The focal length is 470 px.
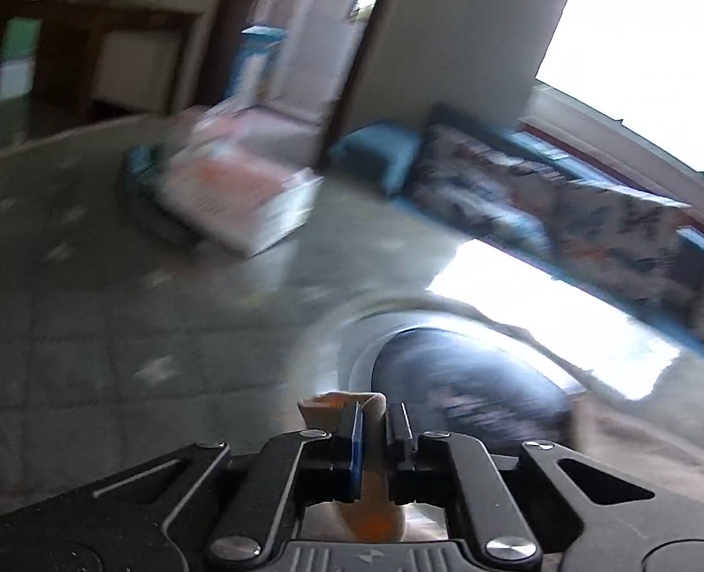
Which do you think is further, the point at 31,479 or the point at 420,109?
the point at 420,109

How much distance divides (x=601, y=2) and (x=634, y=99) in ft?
2.096

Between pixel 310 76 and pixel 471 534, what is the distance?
15.031 feet

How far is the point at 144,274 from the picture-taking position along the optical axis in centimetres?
34.4

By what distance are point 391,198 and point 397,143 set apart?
9.81 inches

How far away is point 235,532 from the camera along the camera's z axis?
0.214 feet

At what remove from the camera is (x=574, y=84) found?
2440 mm

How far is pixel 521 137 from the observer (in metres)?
1.973

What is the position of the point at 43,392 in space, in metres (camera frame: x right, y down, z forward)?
(-0.176, 0.059, 0.221)

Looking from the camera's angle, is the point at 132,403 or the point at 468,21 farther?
the point at 468,21

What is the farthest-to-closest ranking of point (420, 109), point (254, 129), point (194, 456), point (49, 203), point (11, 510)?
point (254, 129)
point (420, 109)
point (49, 203)
point (11, 510)
point (194, 456)

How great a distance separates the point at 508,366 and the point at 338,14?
4.243 m

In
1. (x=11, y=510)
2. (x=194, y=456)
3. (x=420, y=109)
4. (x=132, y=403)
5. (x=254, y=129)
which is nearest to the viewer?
(x=194, y=456)

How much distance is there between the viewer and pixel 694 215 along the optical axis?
7.576 ft

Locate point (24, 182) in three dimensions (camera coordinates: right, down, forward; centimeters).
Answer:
(-34.1, -10.9, 39.4)

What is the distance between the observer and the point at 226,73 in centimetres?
231.2

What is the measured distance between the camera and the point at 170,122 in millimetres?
675

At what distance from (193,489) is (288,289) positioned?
0.321 meters

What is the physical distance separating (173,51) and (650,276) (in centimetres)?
258.7

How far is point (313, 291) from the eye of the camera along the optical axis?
16.05 inches

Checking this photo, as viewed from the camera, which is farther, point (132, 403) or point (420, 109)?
point (420, 109)

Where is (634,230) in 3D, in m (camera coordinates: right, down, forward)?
(1.236, -0.252, 1.793)

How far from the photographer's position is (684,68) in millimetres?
2154
